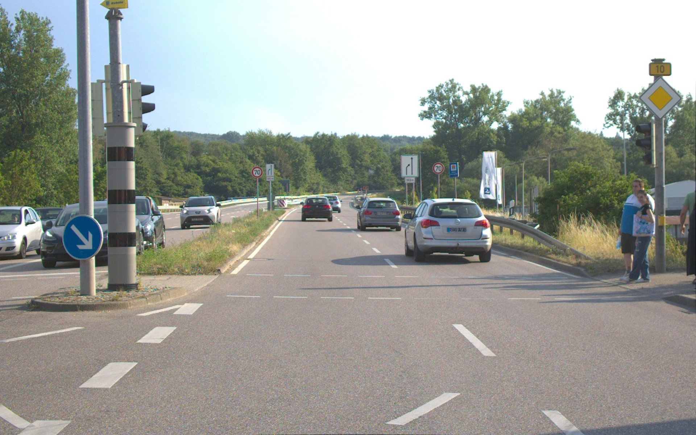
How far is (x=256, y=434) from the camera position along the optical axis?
7957 mm

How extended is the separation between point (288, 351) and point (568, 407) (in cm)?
389

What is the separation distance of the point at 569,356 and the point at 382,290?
26.1 ft

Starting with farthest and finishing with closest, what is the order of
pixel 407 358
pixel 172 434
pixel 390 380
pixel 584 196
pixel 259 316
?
pixel 584 196 → pixel 259 316 → pixel 407 358 → pixel 390 380 → pixel 172 434

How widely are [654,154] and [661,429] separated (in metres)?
16.2

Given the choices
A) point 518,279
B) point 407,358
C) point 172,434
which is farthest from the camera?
point 518,279

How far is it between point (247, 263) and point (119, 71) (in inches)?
321

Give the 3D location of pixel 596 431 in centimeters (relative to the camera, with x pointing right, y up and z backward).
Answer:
(165, -143, -819)

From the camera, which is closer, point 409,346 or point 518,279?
point 409,346

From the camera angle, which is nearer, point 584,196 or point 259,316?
point 259,316

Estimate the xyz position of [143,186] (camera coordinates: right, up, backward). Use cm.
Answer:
(-286, 38, -1756)

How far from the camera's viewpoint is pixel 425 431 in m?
8.07

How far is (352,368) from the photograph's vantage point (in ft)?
35.9

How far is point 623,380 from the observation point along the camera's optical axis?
10368 mm

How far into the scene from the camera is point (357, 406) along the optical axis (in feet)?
29.5

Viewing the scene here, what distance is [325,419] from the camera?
8622 millimetres

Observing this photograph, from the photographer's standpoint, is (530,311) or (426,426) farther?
(530,311)

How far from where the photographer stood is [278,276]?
2297cm

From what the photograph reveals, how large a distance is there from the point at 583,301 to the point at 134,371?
9.25 m

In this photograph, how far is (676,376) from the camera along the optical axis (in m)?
10.6

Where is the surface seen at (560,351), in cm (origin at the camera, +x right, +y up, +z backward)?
(211, -136, -1223)

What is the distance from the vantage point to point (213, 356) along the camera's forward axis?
11.7m

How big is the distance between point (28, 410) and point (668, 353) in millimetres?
6301
